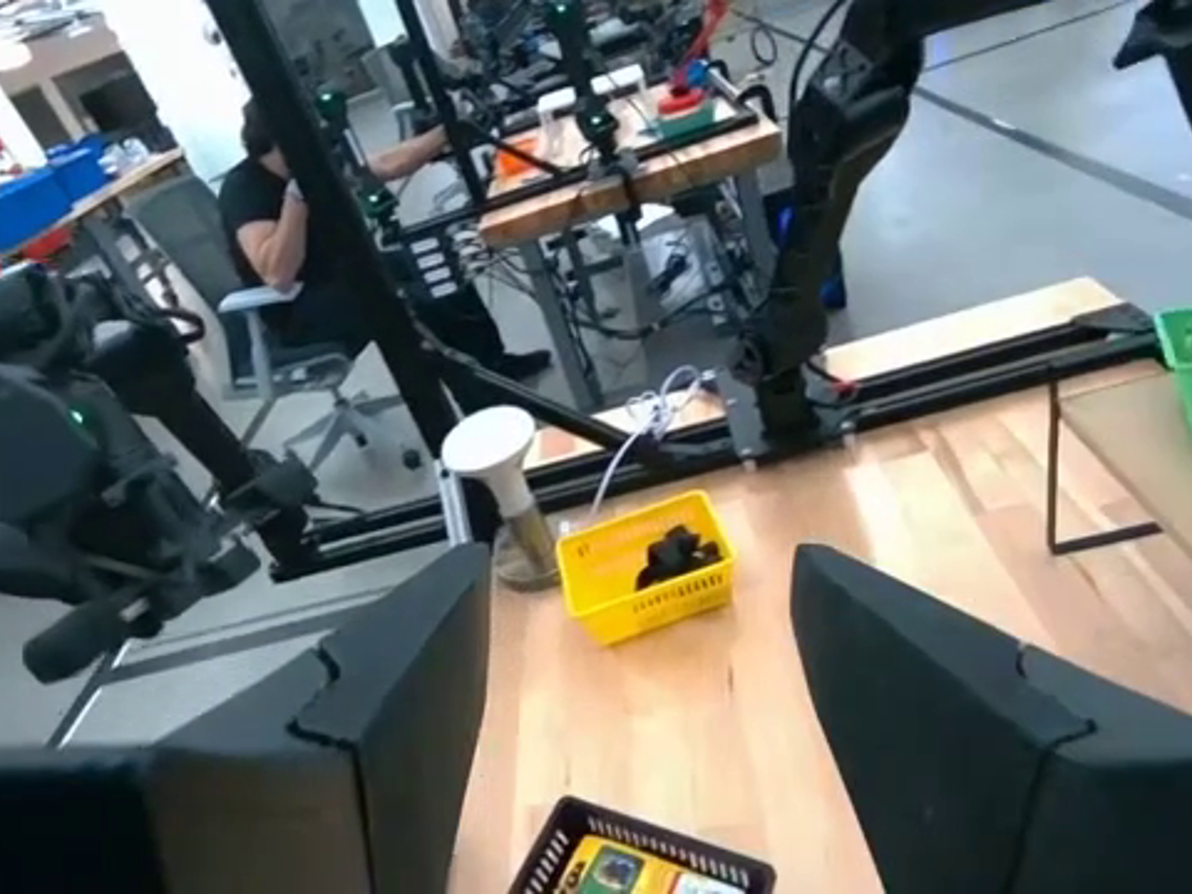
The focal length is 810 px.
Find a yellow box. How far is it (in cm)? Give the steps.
Position in the image: (619, 612)
Edges: (565, 596), (727, 541)
Size in pixels = √((727 − 565)² + (596 − 541)²) = 171 px
Actual size ≈ 15.5 cm
Distance = focal length × actual size ÷ size in pixels = 810 × 15.5 ÷ 171 = 73.4 cm
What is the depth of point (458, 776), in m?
0.089
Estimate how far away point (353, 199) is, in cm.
74.3
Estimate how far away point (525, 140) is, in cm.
242.9
